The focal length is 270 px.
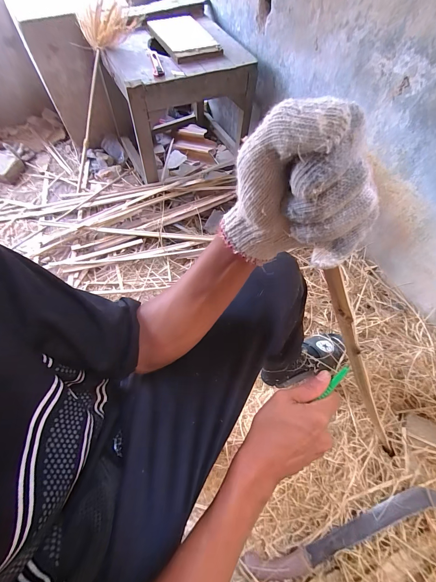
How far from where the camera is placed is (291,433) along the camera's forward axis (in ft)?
0.924

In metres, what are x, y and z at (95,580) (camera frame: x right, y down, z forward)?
(-0.123, 0.289, 0.279)

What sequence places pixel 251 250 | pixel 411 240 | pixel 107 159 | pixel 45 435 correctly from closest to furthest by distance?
1. pixel 251 250
2. pixel 45 435
3. pixel 411 240
4. pixel 107 159

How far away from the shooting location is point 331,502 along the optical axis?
59.1cm

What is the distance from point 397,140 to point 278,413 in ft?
2.288

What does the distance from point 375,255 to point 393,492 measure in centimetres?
62.1

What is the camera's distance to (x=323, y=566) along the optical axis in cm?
55.3

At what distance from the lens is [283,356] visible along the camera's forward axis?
0.567 meters

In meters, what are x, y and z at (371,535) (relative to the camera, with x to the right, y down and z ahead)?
(0.302, 0.479, 0.541)

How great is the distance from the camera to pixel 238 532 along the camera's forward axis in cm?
25.5

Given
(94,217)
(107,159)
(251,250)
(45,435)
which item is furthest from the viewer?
(107,159)

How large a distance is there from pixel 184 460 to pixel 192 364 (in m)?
0.113

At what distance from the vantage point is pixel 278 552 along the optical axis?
1.884 feet

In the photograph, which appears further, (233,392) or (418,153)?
(418,153)

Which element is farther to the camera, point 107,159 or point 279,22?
point 107,159

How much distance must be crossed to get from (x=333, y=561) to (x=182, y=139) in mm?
1631

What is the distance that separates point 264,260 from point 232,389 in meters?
0.182

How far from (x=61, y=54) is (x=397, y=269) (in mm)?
1435

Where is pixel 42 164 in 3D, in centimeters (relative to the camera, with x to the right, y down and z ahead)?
(-86.9, -62.9, 132.0)

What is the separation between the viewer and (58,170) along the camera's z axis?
1291 millimetres

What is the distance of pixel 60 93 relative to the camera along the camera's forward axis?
112.7 centimetres

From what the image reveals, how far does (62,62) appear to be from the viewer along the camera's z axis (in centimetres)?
103.7

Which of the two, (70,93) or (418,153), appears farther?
(70,93)
